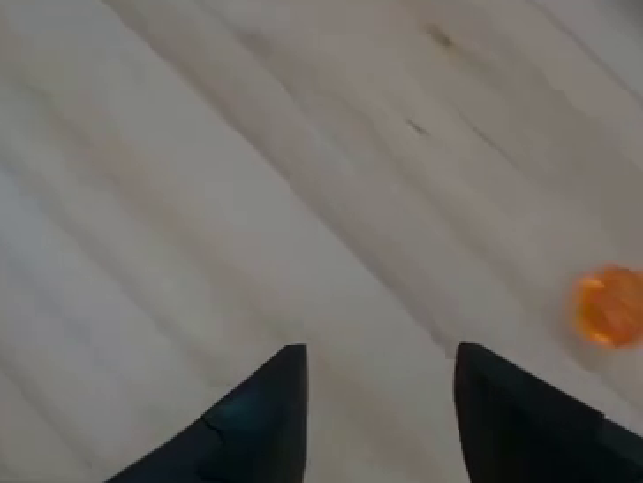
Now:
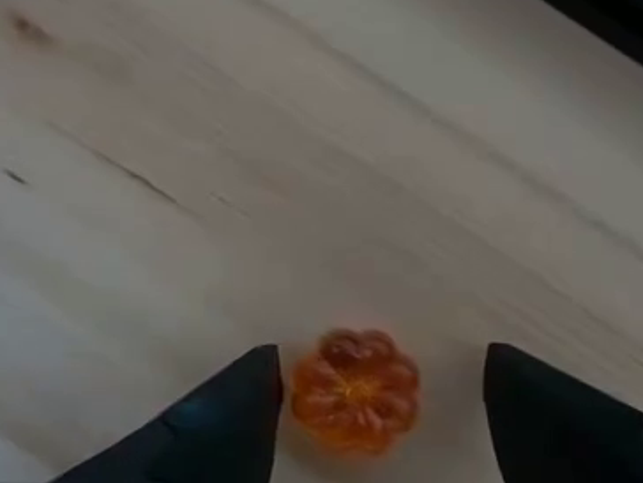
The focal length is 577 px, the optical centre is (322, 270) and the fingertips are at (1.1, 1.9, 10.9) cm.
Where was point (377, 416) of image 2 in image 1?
[625, 323]
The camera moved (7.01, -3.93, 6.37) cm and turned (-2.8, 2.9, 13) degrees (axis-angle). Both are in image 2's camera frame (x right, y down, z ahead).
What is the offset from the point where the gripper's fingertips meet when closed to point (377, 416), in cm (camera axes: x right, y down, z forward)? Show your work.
Match in image 1: (625, 323)
Lens distortion: small
Corrected for the turn = (625, 323) rotated by (2.8, -2.9, -13) degrees = (590, 230)
Shift in x = 590 - 377 = 213 px
Pixels from centre = 590 - 322 = 268 px
Depth = (focal length * move right - pixels from centre * move ahead) / shift = (577 * 7.01 - 268 * 6.37) / 213 = (4044.77 - 1707.16) / 213 = 2337.61 / 213 = 11.0 cm
Right of the camera = (x - centre x) * depth / focal length = (377 - 322) * 11.0 / 577 = 1.0 cm
Down from the camera = (y - centre y) * depth / focal length = (416 - 270) * 11.0 / 577 = 2.8 cm
Offset = (right, down, depth) - fingertips = (1.0, 2.8, 11.0) - (1.1, 1.9, 10.9) = (-0.1, 0.9, 0.1) cm
Between the fingers? yes
